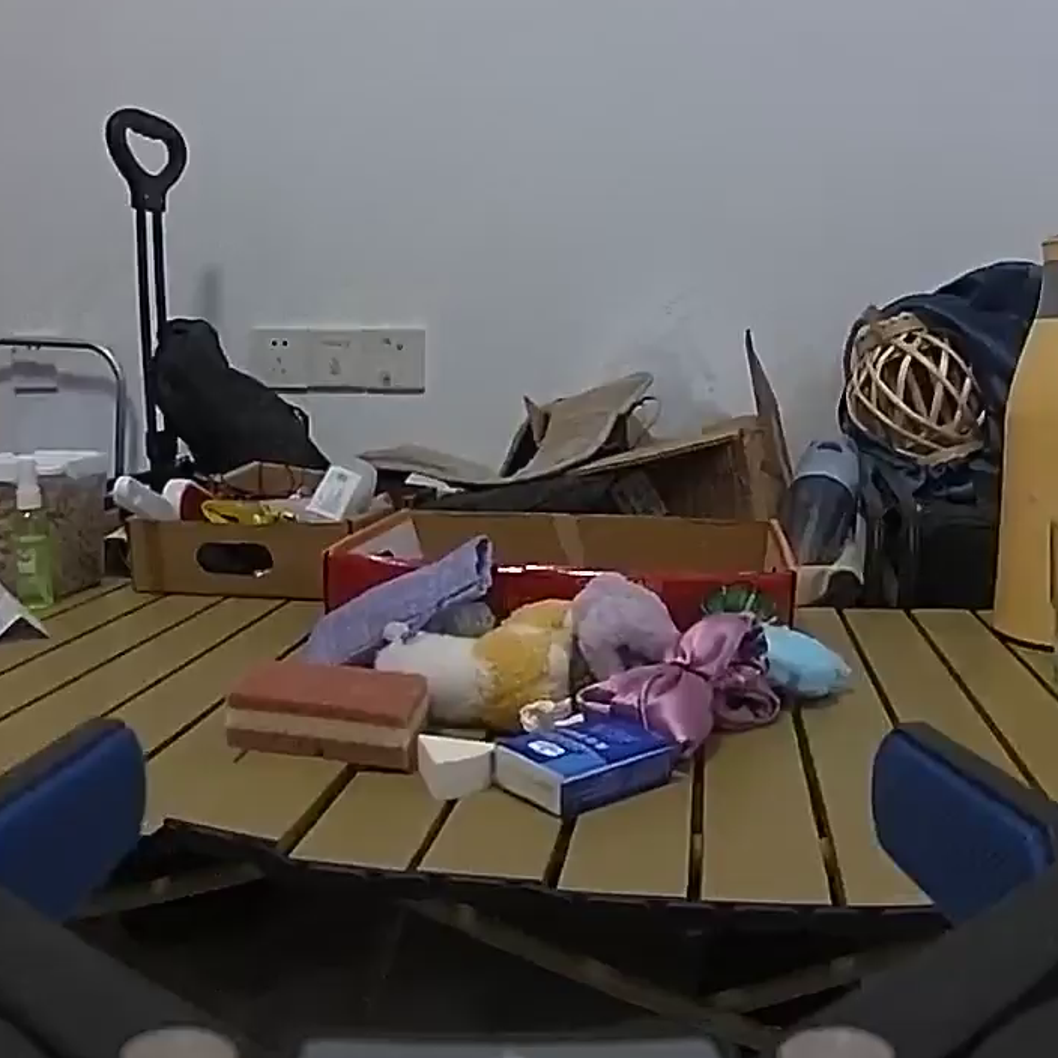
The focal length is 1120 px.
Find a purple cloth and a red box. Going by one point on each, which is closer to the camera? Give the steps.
Purple cloth: pixel (714, 681), depth ~ 60.9 cm
Red box: pixel (362, 559), depth ~ 79.0 cm
Compare the depths: 60.9 < 79.0
Closer to the camera: purple cloth
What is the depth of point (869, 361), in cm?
134.7
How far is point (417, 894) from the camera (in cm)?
45.4
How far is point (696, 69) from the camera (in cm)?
146.7
